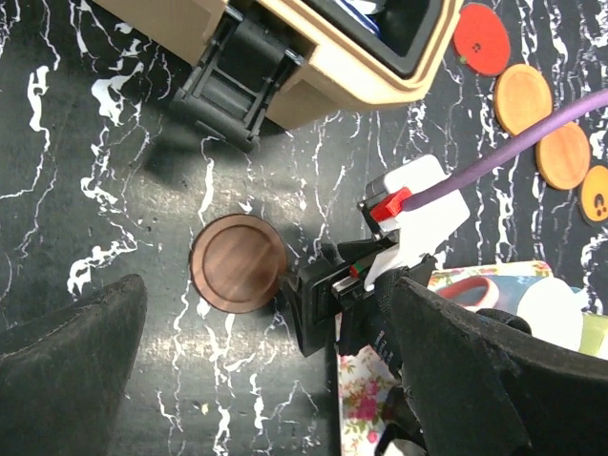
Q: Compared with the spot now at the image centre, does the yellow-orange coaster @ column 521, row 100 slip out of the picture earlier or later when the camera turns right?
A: Later.
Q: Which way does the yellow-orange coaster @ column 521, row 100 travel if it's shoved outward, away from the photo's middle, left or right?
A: Right.
